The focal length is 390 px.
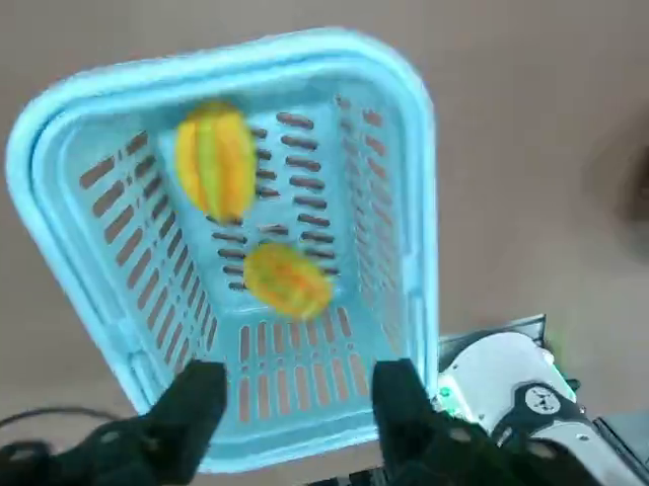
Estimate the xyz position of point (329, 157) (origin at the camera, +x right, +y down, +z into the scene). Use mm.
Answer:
(1, -91, 399)

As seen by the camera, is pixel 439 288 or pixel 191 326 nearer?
pixel 191 326

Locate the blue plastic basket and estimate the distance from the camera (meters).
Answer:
[406, 141], 0.227 meters

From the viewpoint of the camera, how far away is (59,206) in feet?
0.735

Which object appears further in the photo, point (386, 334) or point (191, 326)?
point (386, 334)

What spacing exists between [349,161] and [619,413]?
0.746 meters

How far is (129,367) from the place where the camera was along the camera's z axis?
0.276m

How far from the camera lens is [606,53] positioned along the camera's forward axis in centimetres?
40.2

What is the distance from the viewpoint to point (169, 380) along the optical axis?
12.33 inches

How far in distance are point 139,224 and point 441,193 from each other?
0.316m

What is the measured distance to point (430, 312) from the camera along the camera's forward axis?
0.291 meters

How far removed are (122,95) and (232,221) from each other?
9.08 inches

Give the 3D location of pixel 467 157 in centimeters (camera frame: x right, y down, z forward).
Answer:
(15.5, -10.0, 43.3)

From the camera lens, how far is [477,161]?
0.437 metres

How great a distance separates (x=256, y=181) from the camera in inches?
15.83

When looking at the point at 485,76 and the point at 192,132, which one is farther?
the point at 485,76

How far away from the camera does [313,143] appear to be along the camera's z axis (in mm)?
392

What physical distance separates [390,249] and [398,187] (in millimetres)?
66
